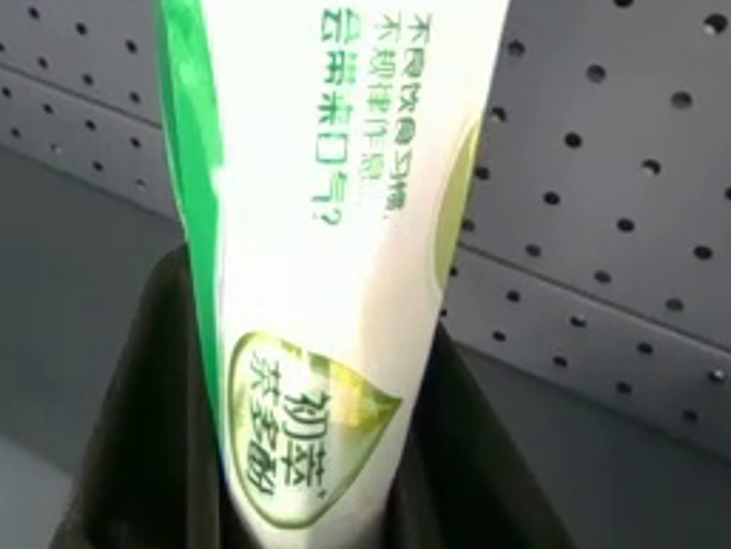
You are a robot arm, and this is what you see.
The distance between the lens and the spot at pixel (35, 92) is 41.5 cm.
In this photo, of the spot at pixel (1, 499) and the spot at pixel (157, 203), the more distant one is the spot at pixel (157, 203).
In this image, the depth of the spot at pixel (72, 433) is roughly 35.0 cm.
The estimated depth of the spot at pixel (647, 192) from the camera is 31.5 cm.
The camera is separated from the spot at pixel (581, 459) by 36.9 cm.
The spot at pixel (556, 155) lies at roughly 32.2 cm from the camera.
